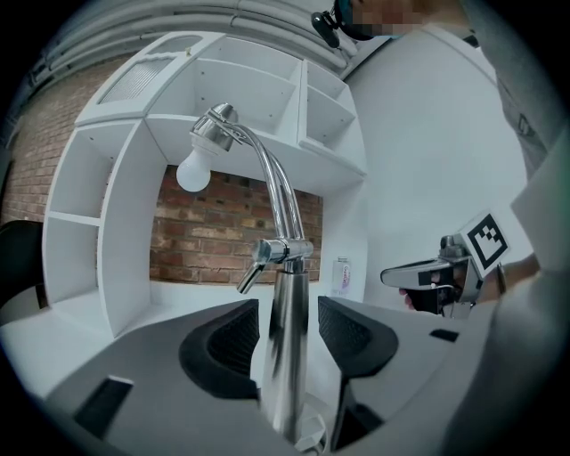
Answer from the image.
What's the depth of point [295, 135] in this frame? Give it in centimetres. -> Point [295, 135] sits about 32.8 centimetres away.
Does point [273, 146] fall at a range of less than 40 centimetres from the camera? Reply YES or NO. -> YES
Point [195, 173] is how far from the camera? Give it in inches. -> It's 5.9 inches away.
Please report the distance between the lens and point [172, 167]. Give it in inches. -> The depth is 16.9 inches.
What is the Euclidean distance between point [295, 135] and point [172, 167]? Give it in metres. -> Just about 0.507 metres.
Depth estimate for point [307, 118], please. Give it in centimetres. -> Its depth is about 50.2 centimetres.
